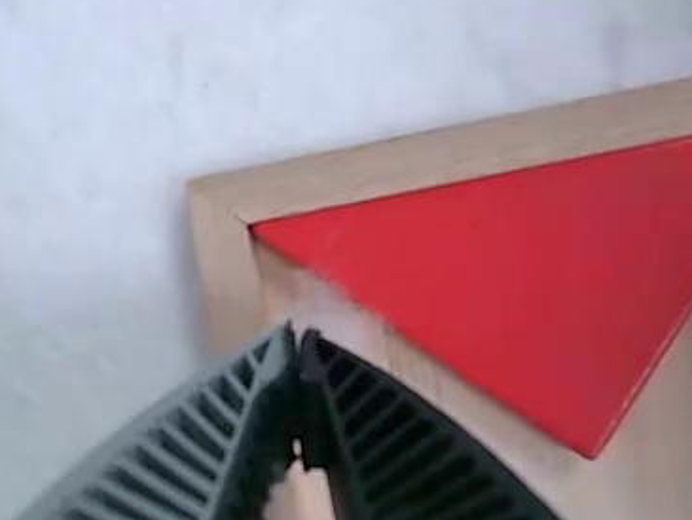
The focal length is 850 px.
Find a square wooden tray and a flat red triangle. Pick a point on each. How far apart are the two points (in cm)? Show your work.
Square wooden tray: at (497, 137), depth: about 14.8 cm
Flat red triangle: at (554, 279), depth: about 14.5 cm
Offset across the image: about 2.6 cm
Depth offset = 14.8 - 14.5 = 0.3 cm
Distance = sqrt(offset across the image^2 + depth offset^2) = sqrt(2.6^2 + 0.3^2) = 2.6 cm
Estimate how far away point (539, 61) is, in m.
0.157
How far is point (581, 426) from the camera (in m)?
0.143
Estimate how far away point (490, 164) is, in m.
0.148
